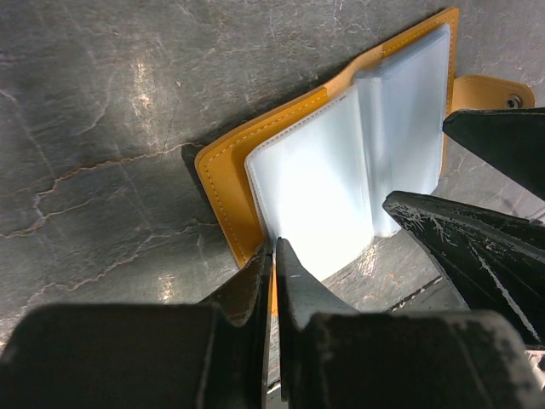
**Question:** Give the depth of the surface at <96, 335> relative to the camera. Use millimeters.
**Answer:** approx. 32 millimeters

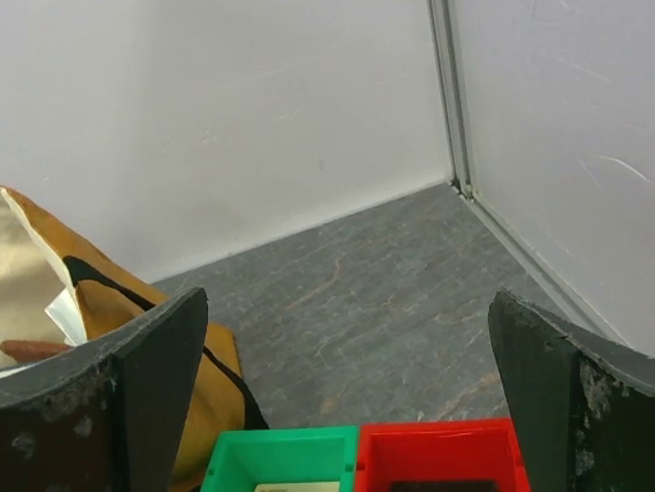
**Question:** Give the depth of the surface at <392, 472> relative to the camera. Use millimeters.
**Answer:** approx. 398 millimeters

